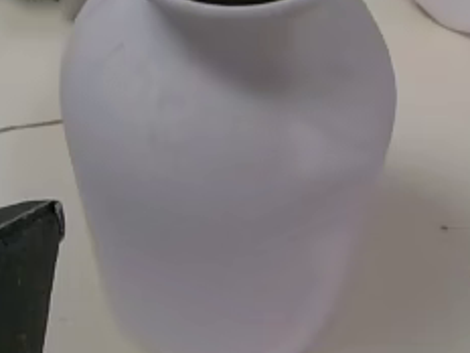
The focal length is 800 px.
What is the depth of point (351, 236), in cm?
20.9
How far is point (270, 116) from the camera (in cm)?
17.0
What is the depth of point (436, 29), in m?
0.34
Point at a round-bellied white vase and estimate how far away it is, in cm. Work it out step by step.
Position in the image: (227, 128)
Edges: (71, 152), (392, 72)
Apparent size = √((392 - 71)² + (152 - 72)²) = 331 px
Actual size ≈ 7.5 cm
Depth = focal length · actual size / apparent size = 800 · 7.5 / 331 = 18.1 cm
